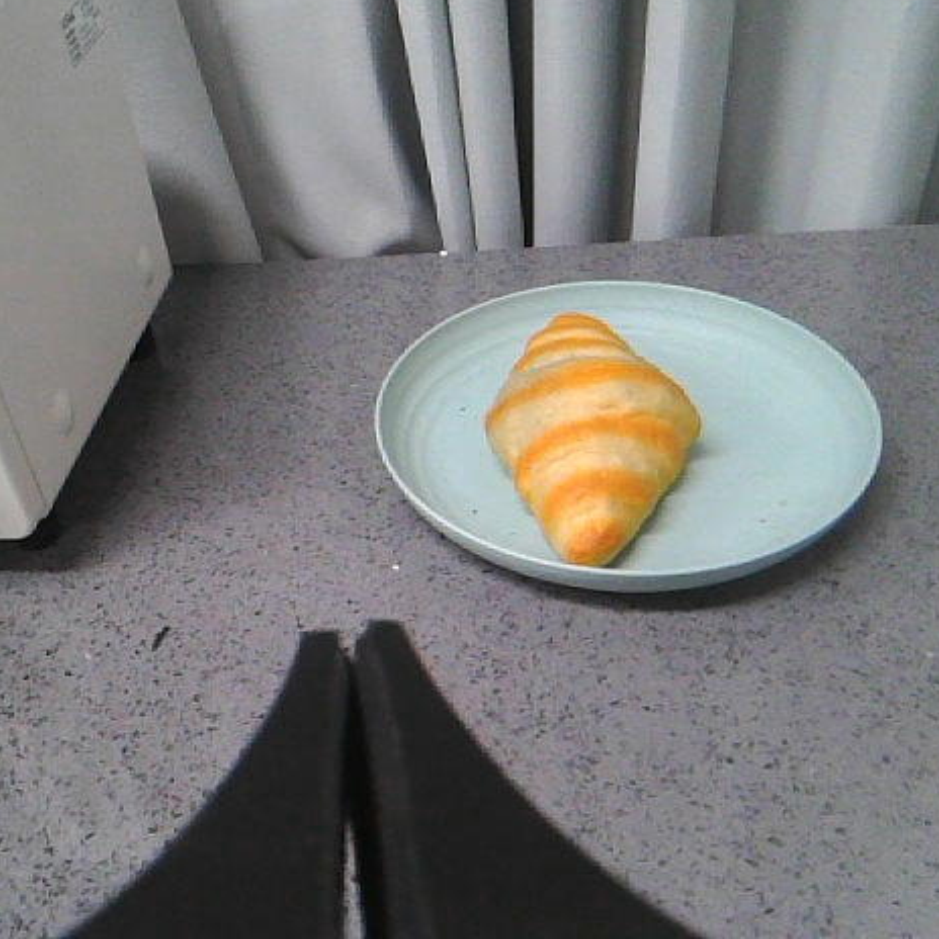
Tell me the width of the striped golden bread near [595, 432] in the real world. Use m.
Something like 0.08 metres.
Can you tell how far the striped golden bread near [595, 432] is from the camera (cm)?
Around 38 centimetres.
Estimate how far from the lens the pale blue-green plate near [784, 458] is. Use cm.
Somewhere near 41 centimetres.
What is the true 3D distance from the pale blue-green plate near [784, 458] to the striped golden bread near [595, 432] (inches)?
I get 3 inches.
